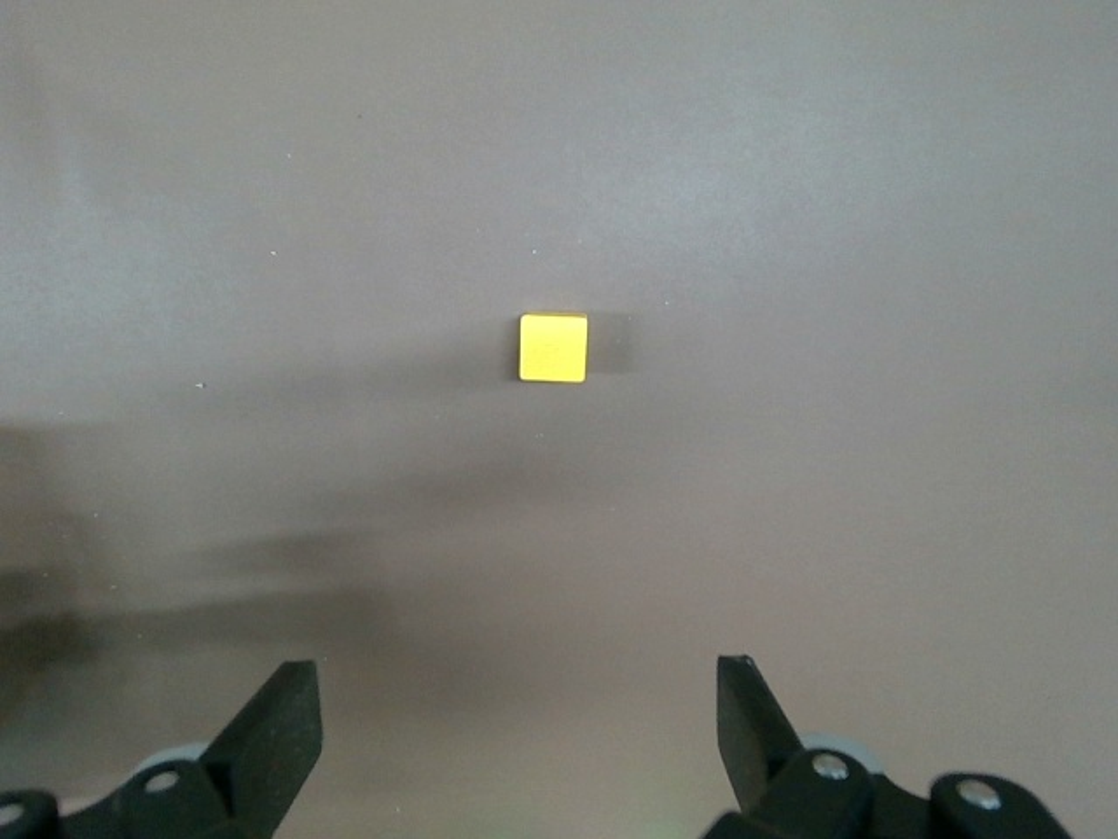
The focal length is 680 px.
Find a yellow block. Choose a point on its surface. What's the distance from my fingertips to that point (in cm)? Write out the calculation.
Where the fingertips would meet: at (518, 668), depth ≈ 16.4 cm
Yellow block: at (552, 336), depth ≈ 51.6 cm
Forward = object depth - fingertip depth = 51.6 - 16.4 = 35.2 cm
Right of the fingertips ≈ 0.3 cm
Down from the fingertips ≈ -12.5 cm
Straight-line distance = sqrt(forward^2 + right^2 + down^2) = sqrt(35.2^2 + 0.3^2 + (-12.5)^2) = 37.4 cm
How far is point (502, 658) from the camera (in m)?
0.631
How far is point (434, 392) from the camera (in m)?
0.573
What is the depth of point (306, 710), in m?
0.150
